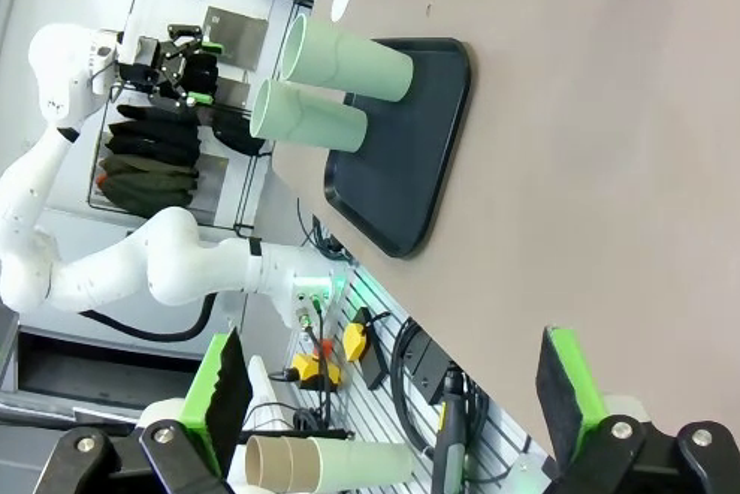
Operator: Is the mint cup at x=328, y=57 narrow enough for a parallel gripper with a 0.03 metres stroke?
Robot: Nope.
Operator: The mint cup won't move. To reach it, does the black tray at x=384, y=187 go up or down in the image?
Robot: up
